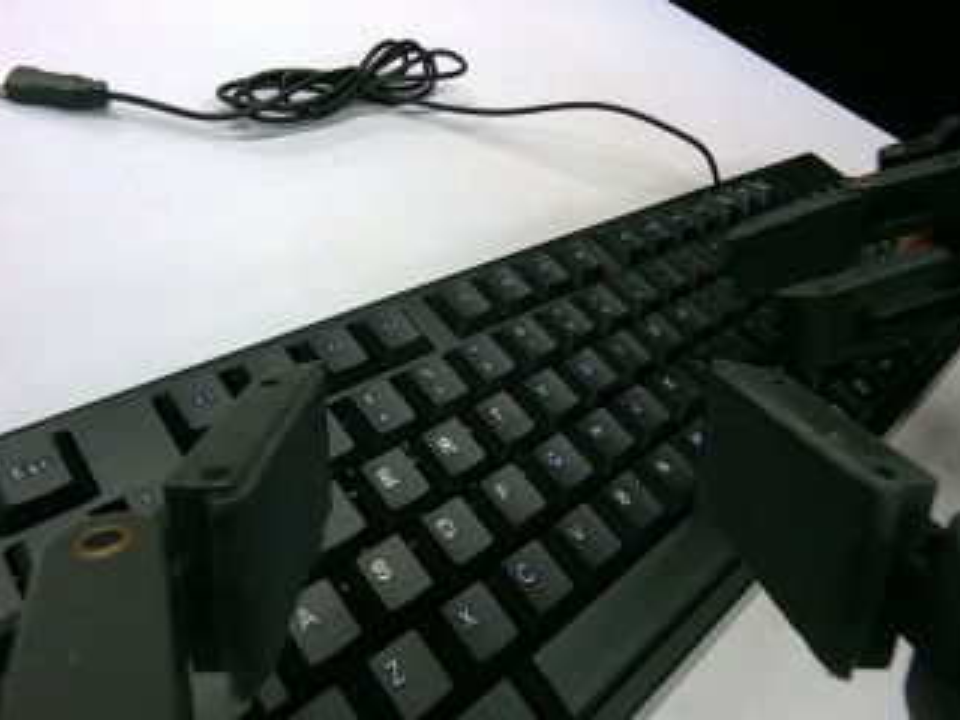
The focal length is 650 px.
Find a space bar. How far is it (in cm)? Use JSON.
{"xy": [589, 655], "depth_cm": 14.5}
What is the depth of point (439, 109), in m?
0.33
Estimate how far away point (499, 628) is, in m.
0.14
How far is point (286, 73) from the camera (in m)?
0.29
